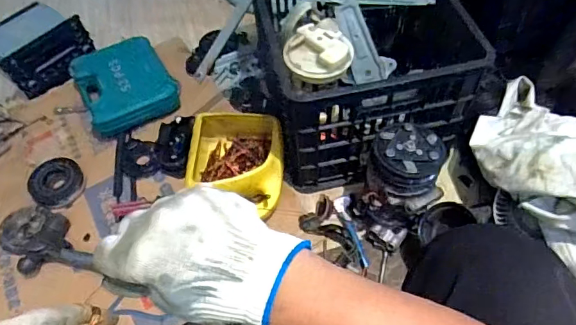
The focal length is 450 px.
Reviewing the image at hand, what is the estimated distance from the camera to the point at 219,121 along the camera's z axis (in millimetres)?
906

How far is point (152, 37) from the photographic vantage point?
1233 millimetres

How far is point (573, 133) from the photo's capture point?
0.84 m

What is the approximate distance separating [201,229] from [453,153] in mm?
777

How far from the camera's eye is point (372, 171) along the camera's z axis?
0.76m

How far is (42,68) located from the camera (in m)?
1.10

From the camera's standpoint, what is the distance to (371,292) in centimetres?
27.8

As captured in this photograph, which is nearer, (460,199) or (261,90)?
(460,199)

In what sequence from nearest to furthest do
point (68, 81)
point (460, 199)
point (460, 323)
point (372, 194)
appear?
1. point (460, 323)
2. point (372, 194)
3. point (460, 199)
4. point (68, 81)

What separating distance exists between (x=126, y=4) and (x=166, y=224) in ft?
4.09

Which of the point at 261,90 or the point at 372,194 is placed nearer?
the point at 372,194

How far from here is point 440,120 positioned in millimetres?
823

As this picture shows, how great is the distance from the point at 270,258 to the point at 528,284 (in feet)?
0.66

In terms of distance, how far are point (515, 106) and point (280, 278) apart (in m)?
0.75

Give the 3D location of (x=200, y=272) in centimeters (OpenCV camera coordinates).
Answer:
(-5.5, 6.8, 28.0)

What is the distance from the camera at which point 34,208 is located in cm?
91.0

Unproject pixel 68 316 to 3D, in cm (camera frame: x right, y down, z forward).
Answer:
(-15.3, 10.7, 31.2)

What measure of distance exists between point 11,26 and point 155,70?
0.46 meters

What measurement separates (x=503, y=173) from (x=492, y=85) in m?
0.20

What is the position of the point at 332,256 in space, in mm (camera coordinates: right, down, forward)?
(83, 175, 834)

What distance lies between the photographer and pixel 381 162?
2.355 feet

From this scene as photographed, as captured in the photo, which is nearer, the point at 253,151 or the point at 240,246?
the point at 240,246

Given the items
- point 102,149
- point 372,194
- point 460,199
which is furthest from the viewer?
point 102,149
